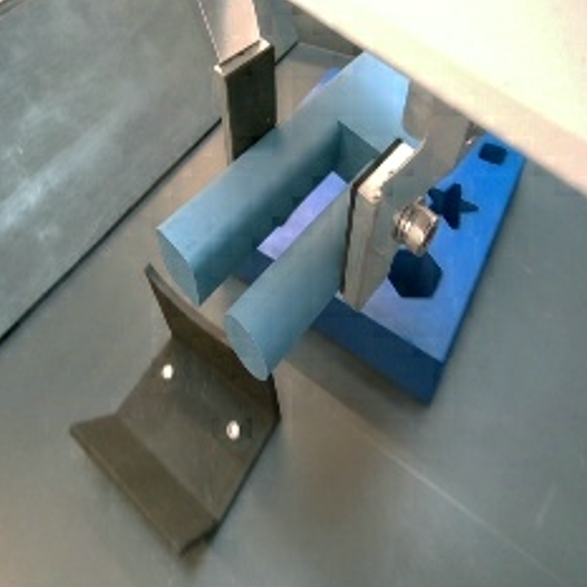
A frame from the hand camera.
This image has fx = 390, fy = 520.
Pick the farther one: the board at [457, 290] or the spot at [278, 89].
the spot at [278, 89]
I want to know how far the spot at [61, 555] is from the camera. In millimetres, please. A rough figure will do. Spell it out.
two hundred eighty millimetres
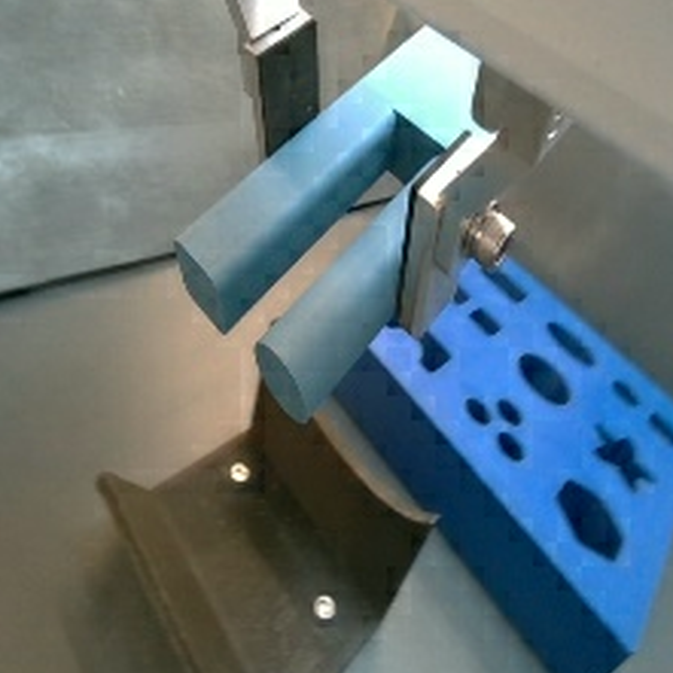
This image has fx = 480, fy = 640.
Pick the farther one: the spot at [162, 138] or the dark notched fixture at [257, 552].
the spot at [162, 138]
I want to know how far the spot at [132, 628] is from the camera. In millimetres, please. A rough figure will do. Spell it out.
two hundred twenty-six millimetres
